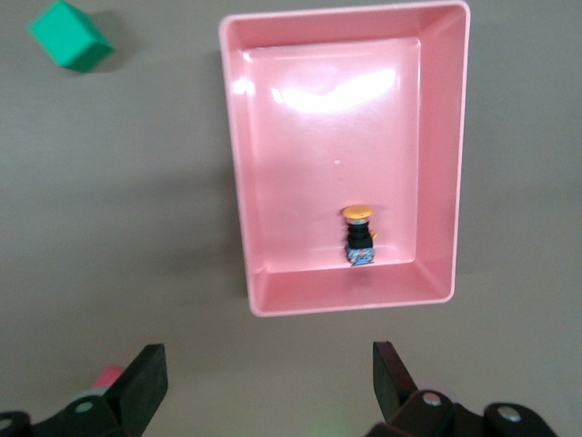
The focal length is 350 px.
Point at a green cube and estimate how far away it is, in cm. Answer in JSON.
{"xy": [64, 29], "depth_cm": 37.6}
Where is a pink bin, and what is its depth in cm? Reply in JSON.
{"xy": [346, 96], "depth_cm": 44.6}
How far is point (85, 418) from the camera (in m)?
0.098
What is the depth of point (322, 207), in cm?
48.8
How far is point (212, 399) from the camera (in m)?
0.573
